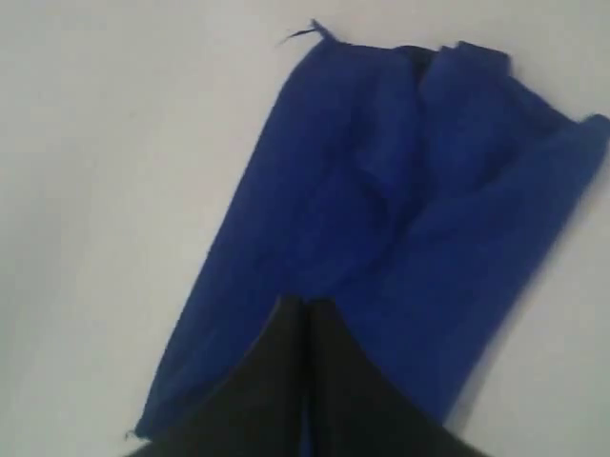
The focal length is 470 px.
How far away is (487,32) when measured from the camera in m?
0.318

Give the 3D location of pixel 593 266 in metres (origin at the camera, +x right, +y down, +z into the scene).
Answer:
(0.152, 0.030, 0.249)

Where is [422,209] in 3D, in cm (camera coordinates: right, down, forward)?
(6.9, 0.1, 27.4)

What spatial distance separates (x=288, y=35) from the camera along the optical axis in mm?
371

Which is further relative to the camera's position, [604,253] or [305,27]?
[305,27]

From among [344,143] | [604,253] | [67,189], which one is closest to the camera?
[604,253]

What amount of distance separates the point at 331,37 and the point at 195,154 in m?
0.134

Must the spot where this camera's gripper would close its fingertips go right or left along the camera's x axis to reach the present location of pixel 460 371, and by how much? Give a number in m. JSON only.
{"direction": "right", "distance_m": 0.081}

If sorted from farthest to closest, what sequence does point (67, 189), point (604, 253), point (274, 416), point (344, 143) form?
point (67, 189), point (344, 143), point (604, 253), point (274, 416)

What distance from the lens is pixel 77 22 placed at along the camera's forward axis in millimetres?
461

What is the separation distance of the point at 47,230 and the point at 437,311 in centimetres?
30.3

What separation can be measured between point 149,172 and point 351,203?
16.7 centimetres

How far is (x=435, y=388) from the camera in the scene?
0.244 meters

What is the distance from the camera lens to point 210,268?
311mm

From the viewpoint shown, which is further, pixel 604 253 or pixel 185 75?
pixel 185 75

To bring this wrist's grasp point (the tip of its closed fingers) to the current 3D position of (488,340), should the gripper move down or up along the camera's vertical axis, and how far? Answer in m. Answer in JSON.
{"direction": "down", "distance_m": 0.037}

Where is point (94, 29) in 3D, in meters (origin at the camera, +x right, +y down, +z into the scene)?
(-0.197, -0.169, 0.448)

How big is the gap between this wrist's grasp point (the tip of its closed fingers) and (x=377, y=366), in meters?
0.148

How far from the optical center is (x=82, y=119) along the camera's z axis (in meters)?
0.408

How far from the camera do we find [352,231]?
28.6 cm

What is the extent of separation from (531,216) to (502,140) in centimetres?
4.8

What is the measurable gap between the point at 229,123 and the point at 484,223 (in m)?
0.198

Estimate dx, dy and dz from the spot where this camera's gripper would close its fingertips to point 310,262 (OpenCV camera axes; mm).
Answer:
(5, 1, 168)

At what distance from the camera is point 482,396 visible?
0.243 metres

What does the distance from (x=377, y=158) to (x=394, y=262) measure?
6.8 cm

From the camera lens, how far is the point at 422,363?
0.248m

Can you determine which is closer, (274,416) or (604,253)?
(274,416)
